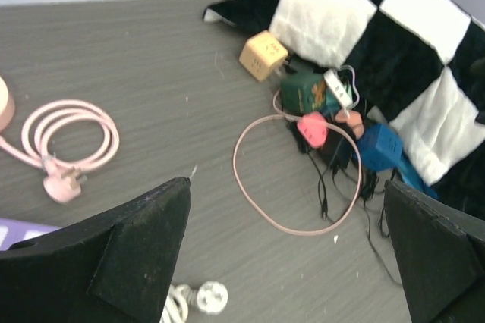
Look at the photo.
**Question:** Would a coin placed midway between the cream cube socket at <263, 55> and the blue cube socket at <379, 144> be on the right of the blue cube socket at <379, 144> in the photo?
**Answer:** no

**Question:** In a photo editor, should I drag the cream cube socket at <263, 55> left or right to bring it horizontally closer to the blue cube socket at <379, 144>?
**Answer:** right

